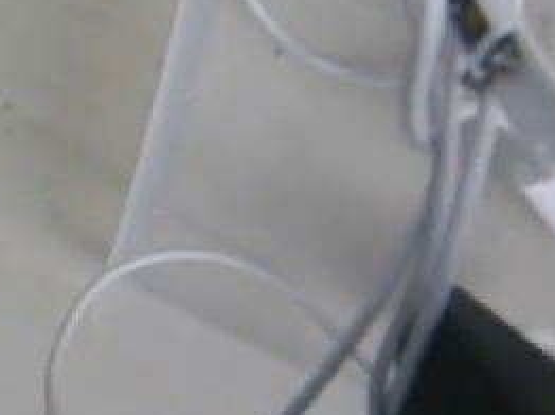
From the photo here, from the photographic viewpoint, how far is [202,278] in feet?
0.686

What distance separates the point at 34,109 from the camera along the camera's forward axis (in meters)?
0.212

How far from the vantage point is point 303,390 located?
8.20 inches

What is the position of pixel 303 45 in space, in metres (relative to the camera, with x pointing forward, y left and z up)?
(0.186, -0.005, 0.029)

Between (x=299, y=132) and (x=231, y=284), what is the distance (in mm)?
35

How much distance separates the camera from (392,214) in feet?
0.621

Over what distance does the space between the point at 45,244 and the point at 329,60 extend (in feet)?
0.255

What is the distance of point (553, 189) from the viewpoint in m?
0.178

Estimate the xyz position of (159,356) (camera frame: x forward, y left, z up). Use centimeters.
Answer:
(21.9, 2.4, -3.1)

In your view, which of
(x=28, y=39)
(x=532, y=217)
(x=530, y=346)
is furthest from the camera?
(x=28, y=39)

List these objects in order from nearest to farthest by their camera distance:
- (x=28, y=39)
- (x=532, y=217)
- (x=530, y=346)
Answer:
(x=530, y=346), (x=532, y=217), (x=28, y=39)

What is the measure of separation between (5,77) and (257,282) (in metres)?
0.067

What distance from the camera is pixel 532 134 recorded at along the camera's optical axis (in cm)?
17.6

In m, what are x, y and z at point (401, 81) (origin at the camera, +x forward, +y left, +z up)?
(0.180, -0.021, 0.021)

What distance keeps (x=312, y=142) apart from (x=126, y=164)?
4.0cm

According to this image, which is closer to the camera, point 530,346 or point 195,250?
point 530,346

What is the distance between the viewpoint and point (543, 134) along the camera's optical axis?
0.574 feet

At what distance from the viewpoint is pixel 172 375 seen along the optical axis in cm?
22.0

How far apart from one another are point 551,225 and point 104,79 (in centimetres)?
8.6

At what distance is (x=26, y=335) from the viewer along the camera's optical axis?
0.232 metres

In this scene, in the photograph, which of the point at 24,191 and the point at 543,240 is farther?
the point at 24,191

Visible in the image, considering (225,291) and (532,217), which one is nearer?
(532,217)

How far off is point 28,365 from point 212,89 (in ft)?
0.269
